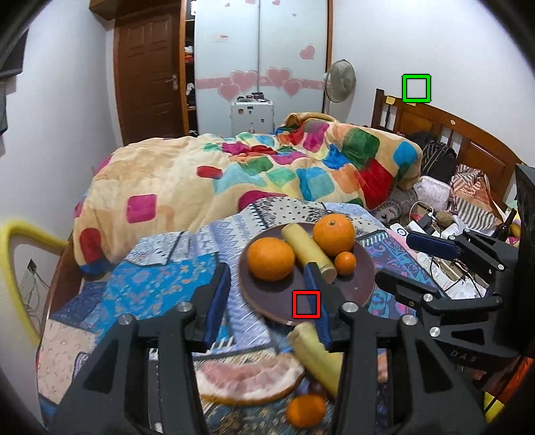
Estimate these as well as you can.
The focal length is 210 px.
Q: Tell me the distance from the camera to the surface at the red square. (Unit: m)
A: 0.241 m
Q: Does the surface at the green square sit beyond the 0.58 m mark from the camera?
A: yep
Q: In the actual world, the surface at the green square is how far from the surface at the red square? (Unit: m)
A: 1.607 m
